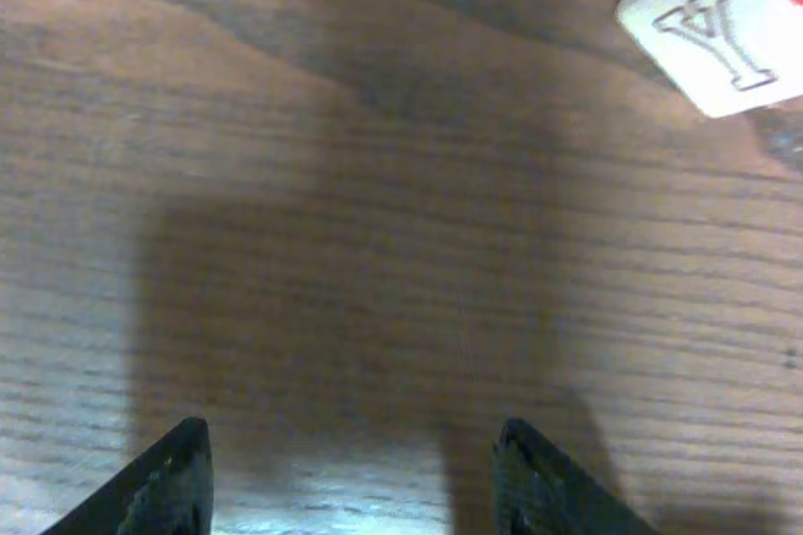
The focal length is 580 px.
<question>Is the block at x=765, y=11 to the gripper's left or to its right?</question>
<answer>The answer is right.</answer>
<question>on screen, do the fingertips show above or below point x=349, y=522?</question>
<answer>In the image, the fingertips are above point x=349, y=522.</answer>
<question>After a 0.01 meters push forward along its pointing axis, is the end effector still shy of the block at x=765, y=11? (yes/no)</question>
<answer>Yes.</answer>
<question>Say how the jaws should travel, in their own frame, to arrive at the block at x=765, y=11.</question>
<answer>Go 0.064 meters to the right, 0.067 meters up and 0.022 meters forward.</answer>
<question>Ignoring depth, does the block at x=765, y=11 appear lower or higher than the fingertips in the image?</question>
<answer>The block at x=765, y=11 is higher in the image.</answer>
